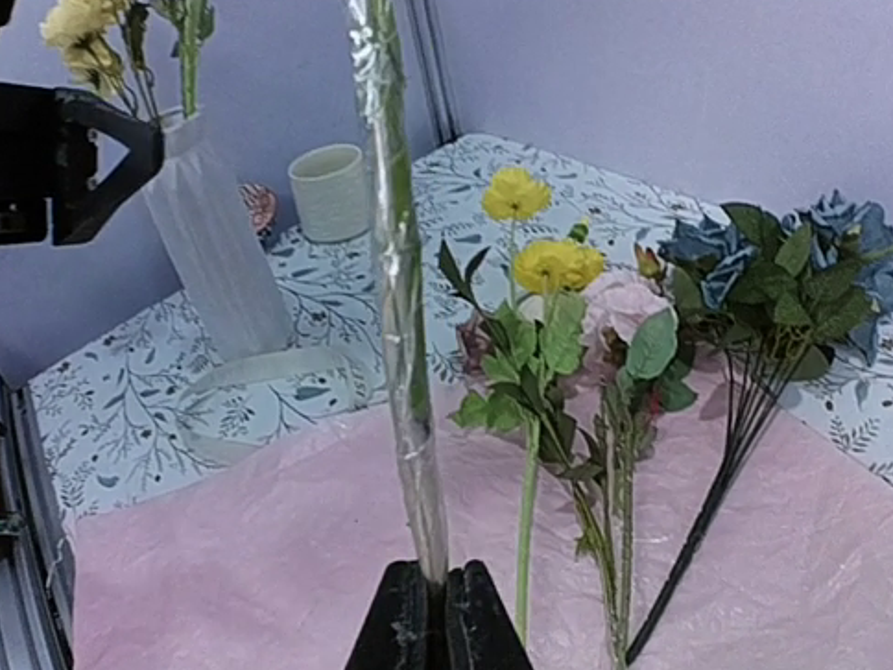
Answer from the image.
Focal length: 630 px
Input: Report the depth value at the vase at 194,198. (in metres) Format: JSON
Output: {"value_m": 0.481}
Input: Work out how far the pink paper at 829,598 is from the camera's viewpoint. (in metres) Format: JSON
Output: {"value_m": 0.278}
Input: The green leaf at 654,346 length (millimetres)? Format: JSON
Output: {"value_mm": 54}
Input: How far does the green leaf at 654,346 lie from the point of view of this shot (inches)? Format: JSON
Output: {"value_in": 16.4}
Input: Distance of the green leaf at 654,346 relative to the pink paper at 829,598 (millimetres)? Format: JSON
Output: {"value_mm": 210}
